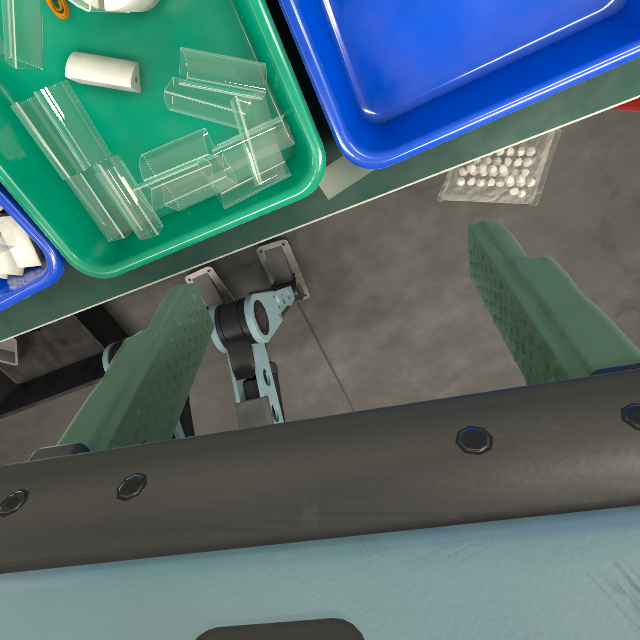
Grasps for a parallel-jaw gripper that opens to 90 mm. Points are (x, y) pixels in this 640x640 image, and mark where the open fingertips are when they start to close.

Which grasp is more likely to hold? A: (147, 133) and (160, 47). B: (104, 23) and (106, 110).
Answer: B

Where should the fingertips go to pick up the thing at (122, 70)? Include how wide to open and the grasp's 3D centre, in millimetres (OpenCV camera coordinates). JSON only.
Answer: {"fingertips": [[105, 35], [106, 100]], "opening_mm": 39, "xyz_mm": [-142, -166, 287]}

